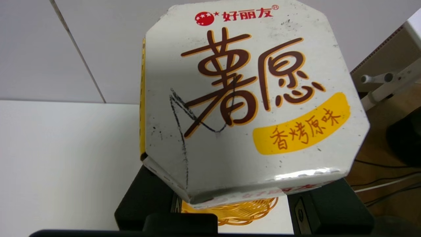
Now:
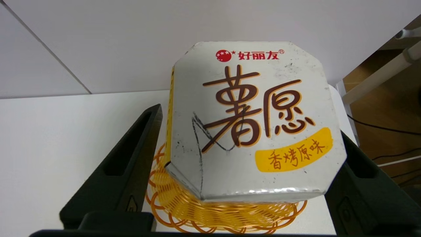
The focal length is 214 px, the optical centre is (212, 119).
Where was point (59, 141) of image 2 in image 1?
[75, 140]
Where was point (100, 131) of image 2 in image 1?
[110, 135]
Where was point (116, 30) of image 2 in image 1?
[141, 56]
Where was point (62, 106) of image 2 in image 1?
[80, 111]
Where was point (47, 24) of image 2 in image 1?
[92, 47]
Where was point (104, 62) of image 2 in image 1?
[124, 78]
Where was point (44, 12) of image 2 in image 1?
[93, 40]
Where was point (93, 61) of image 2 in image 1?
[116, 77]
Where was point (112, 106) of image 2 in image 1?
[122, 115]
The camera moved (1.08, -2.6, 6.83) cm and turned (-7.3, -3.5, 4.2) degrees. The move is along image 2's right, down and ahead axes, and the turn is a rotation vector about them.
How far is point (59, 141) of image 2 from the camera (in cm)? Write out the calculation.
Same point in image 1: (75, 140)
Lens distortion: small
Corrected for the turn = (75, 140) rotated by (7.3, 3.5, -4.2) degrees = (94, 122)
Parallax in x = 94 − 59 = 35 px
Pixels from centre = 94 − 212 = -118 px
Depth = (focal length × move right − pixels from centre × move ahead) ÷ parallax = (214 × 1.08 − (-118) × 6.83) ÷ 35 = (231.12 − (-805.94)) ÷ 35 = 1037.06 ÷ 35 = 29.6 cm
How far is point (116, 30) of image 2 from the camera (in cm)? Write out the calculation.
Same point in image 1: (141, 56)
Lens distortion: small
Corrected for the turn = (141, 56) rotated by (7.3, 3.5, -4.2) degrees = (147, 32)
Parallax in x = 147 − 116 = 31 px
Pixels from centre = 147 − 212 = -65 px
Depth = (focal length × move right − pixels from centre × move ahead) ÷ parallax = (214 × 1.08 − (-65) × 6.83) ÷ 31 = (231.12 − (-443.95)) ÷ 31 = 675.07 ÷ 31 = 21.8 cm
